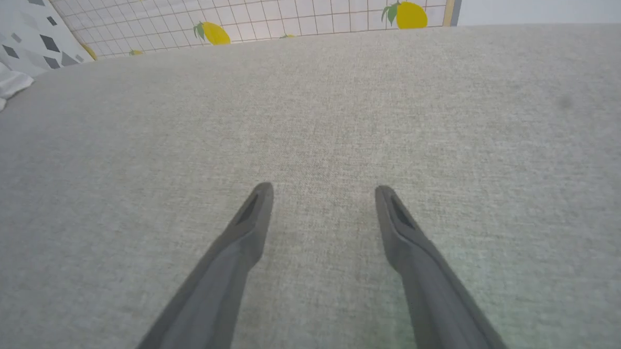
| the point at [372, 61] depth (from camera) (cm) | 19.8 |
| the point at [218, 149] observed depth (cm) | 15.1 |
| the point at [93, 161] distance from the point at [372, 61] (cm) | 20.8 |
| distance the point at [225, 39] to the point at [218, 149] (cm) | 81.7 |
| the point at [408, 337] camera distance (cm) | 7.9 |
